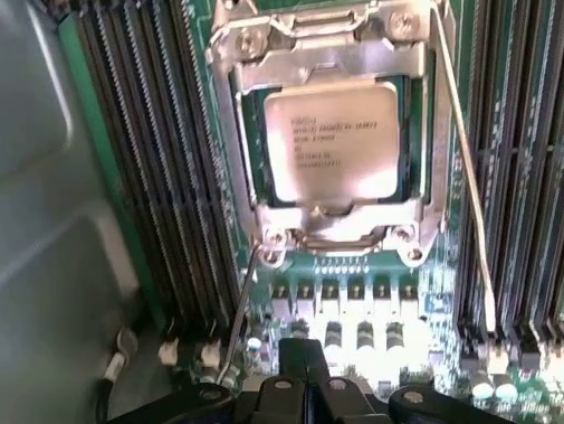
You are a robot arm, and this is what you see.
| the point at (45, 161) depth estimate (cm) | 15 |
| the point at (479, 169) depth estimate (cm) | 15 |
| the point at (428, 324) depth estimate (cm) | 18 |
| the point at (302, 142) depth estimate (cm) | 15 |
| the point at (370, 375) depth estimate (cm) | 20 |
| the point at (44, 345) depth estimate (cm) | 14 |
